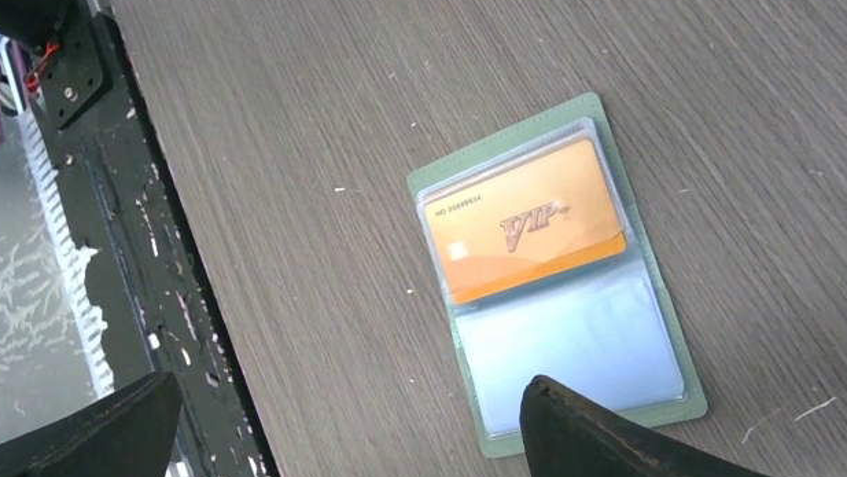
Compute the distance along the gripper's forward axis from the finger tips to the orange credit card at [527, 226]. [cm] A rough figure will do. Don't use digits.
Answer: thirteen centimetres
